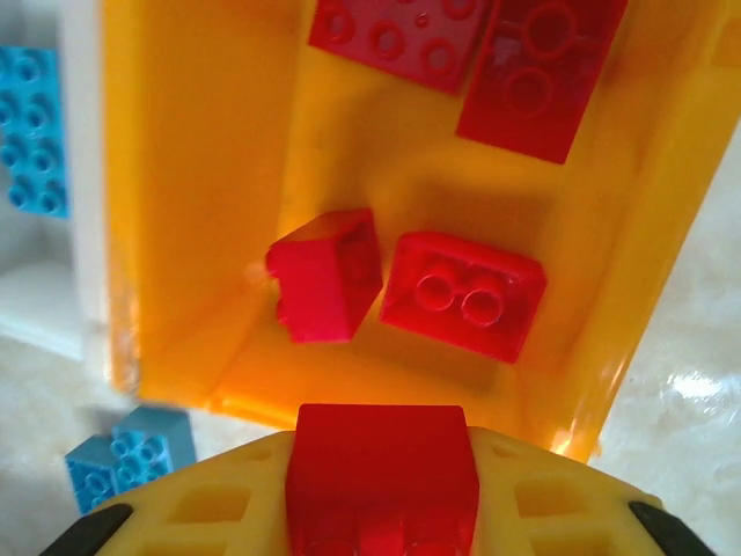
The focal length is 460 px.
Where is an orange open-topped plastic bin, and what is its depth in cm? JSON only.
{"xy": [246, 132], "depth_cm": 14.5}
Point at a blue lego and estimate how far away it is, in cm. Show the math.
Pixel: (31, 124)
Endpoints: (26, 48), (35, 212)
Size in pixels = sqrt((35 - 26)^2 + (212 - 48)^2) = 164 px
Real size ≈ 6.2 cm
Distance = focal length * real size / size in pixels = 460 * 6.2 / 164 = 17.4 cm
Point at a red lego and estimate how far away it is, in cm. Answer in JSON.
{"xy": [325, 265], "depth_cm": 13.2}
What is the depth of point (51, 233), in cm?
21.7
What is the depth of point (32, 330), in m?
0.196
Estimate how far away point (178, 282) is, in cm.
13.3
